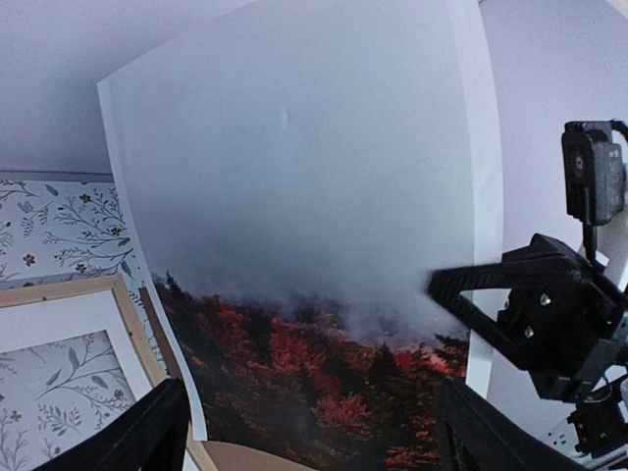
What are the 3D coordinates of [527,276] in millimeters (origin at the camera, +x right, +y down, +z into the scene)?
(110, 23, 145)

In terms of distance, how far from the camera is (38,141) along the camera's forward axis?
1.202 feet

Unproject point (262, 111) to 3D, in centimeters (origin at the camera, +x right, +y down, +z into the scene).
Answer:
(-2.7, -6.7, 17.8)

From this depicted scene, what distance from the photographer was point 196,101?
0.632 ft

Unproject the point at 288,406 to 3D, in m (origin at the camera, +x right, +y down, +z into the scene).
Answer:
(-0.018, 0.148, 0.255)

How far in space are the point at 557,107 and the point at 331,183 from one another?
0.633 meters

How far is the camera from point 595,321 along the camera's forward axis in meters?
0.124

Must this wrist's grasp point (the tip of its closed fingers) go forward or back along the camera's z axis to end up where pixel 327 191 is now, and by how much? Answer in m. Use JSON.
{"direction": "forward", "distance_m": 0.087}

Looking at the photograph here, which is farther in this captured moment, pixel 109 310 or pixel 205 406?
pixel 109 310

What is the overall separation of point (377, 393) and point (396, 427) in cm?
3.8

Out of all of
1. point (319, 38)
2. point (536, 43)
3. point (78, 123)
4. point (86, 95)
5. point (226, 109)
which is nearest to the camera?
point (319, 38)

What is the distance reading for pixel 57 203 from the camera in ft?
1.293

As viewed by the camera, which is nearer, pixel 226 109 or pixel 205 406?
pixel 226 109

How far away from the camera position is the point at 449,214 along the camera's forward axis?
15.9cm

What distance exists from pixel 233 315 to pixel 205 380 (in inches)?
4.11

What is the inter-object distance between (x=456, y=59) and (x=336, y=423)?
0.263 metres

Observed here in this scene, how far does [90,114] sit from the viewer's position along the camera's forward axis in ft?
1.295

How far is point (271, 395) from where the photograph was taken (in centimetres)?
25.9

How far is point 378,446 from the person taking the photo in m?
0.230

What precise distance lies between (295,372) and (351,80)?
202 millimetres

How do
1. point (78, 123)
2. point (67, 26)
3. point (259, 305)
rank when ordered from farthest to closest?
point (78, 123) → point (67, 26) → point (259, 305)

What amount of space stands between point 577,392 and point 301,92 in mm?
218

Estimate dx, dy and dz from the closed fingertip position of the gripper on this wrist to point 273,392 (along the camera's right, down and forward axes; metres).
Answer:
(-0.032, 0.083, 0.162)

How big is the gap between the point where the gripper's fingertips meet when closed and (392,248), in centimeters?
10.3

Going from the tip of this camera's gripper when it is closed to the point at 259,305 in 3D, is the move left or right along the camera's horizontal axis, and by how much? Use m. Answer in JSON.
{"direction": "left", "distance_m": 0.036}

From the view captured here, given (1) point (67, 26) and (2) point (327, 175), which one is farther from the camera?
(1) point (67, 26)

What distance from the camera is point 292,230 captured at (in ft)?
0.647
